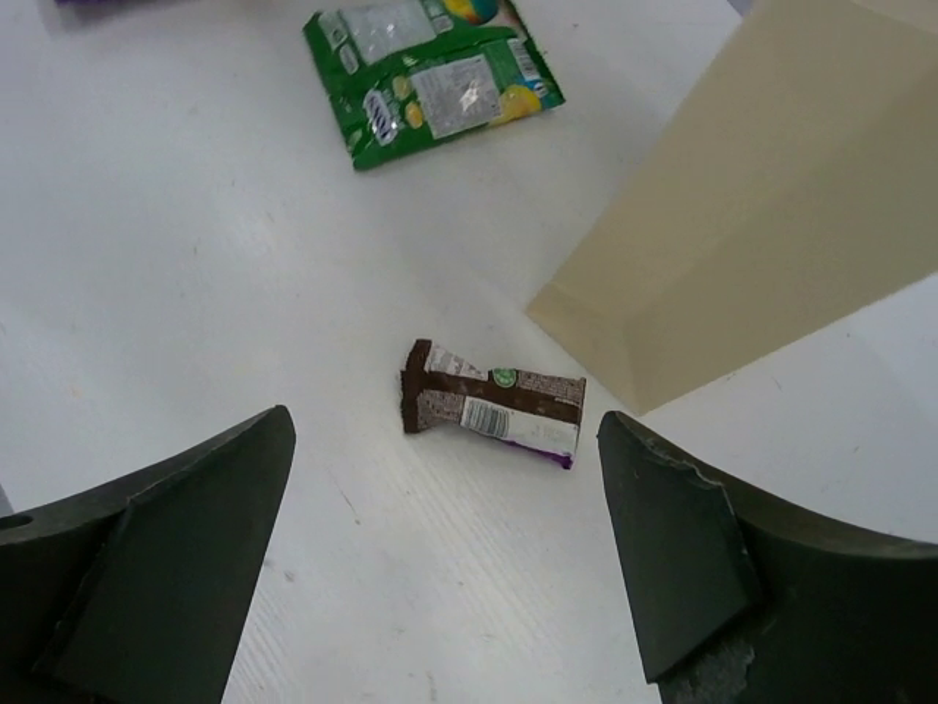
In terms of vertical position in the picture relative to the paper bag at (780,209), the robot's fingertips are further down.
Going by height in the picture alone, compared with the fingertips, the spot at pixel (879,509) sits lower.
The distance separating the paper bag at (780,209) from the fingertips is 15.1 cm.
